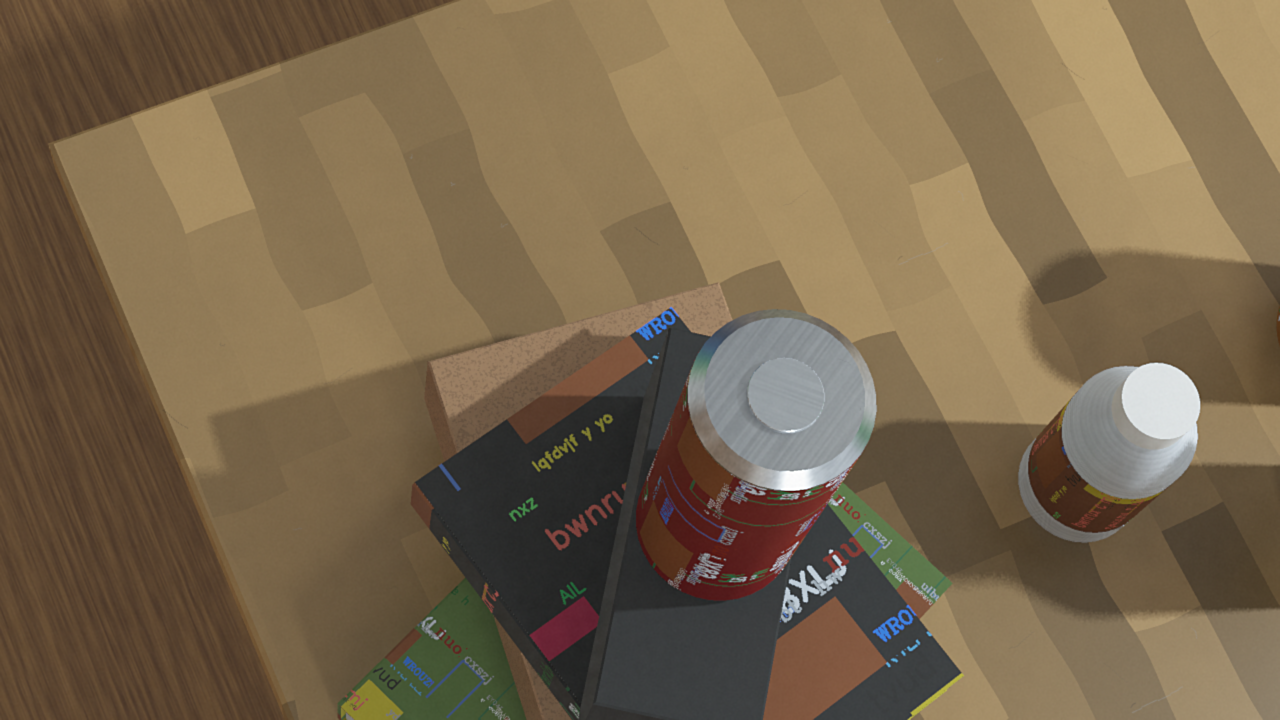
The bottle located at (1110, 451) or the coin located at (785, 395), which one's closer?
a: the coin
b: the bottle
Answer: a
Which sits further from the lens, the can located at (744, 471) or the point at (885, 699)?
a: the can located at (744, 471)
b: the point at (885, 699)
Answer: b
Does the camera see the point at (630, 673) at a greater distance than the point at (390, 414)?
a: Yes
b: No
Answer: b
